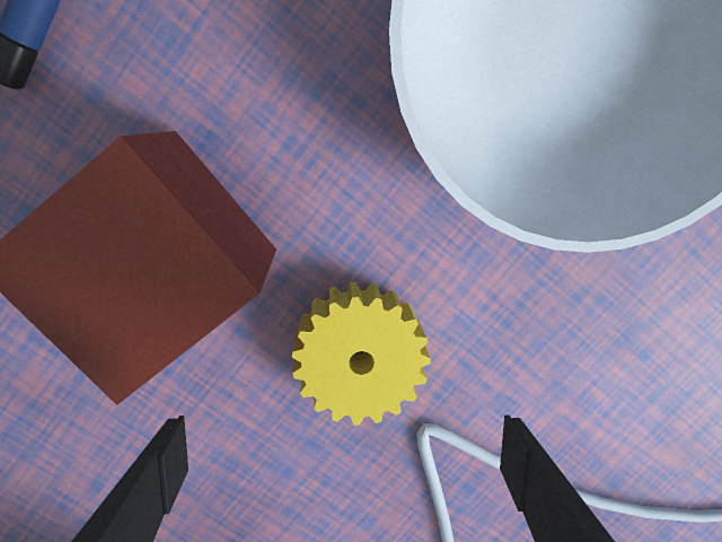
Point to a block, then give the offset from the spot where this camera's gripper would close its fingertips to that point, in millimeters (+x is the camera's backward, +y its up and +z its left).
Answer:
[133, 261], offset (-6, 43, 53)

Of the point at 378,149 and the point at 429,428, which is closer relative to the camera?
the point at 378,149

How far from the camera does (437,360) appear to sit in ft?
0.676

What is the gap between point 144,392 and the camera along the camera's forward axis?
0.665ft

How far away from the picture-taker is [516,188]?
0.177 metres

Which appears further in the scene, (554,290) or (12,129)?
(554,290)

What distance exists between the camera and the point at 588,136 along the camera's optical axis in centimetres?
18.4

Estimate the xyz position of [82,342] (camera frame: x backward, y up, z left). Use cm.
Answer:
(-14.5, -1.8, 7.2)

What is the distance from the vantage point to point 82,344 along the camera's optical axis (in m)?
0.145

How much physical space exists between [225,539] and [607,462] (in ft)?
0.504

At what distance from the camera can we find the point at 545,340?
0.677 feet

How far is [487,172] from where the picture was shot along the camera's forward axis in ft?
0.573

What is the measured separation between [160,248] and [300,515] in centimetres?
13.2

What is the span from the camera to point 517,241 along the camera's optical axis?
0.643ft

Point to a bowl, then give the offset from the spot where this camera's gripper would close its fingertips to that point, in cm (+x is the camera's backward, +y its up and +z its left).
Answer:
(566,113), offset (-4.7, 9.2, -7.0)

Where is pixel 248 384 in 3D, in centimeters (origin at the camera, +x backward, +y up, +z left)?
(-20.4, -4.1, 4.1)

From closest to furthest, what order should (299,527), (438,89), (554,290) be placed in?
(438,89) → (554,290) → (299,527)

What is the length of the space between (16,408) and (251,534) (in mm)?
99

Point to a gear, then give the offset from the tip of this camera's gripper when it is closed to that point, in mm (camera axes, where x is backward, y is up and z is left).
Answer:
(363, 373), offset (-54, 7, -5)

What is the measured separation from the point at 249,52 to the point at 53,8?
2.22 inches
